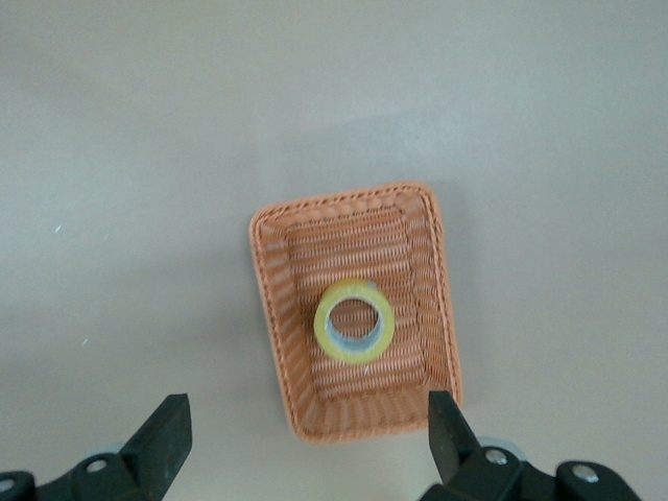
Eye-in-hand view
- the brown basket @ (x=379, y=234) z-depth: 56.6 cm
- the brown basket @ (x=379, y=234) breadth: 24.1 cm
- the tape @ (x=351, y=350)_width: 10.9 cm
